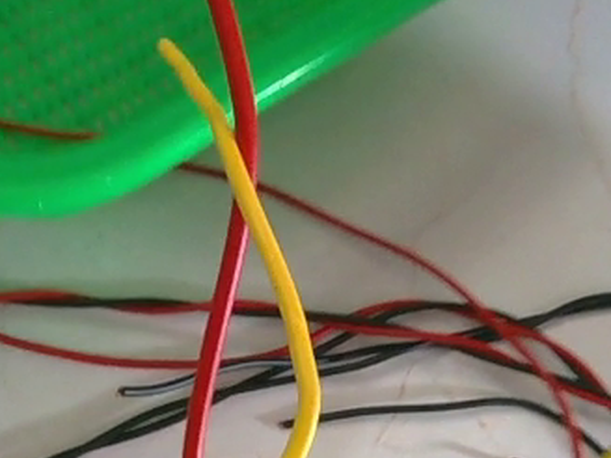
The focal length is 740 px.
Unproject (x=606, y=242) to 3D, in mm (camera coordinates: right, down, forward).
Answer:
(132, 7, 334)

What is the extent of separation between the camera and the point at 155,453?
0.827 feet

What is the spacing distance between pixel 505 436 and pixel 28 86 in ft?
0.772

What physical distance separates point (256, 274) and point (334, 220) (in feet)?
0.133

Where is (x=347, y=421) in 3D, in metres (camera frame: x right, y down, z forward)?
(0.016, 0.073, 0.274)

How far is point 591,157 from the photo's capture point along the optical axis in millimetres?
350

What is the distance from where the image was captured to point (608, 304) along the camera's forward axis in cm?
32.0

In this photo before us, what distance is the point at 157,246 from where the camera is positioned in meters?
0.282

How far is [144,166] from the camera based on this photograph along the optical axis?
0.630ft

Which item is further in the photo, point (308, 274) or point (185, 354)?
point (308, 274)

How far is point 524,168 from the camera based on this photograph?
33.8 cm

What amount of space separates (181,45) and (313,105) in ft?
0.204

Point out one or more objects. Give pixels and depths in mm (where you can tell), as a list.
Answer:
- green tray (112, 175): 188 mm
- yellow cable (280, 296)
- red cable (231, 254)

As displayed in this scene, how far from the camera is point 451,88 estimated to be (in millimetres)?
346

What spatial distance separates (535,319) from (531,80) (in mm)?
118

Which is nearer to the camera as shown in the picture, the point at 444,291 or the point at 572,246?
the point at 444,291

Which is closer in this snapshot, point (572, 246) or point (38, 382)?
point (38, 382)

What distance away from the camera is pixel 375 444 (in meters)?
0.273
